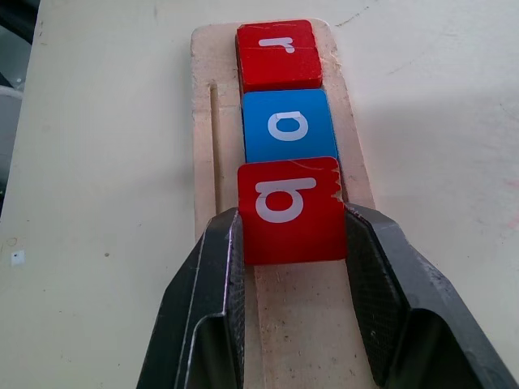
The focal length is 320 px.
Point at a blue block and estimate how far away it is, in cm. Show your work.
Pixel: (287, 123)
Edge pixels: (244, 127), (331, 123)
Size in pixels = sqrt((331 - 244)^2 + (127 - 123)^2) = 87 px
Physical size: about 3.1 cm
Distance from the camera = focal length * physical size / size in pixels = 320 * 3.1 / 87 = 11.4 cm
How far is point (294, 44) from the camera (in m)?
0.126
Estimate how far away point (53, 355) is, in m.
0.096
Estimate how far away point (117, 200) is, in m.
0.114
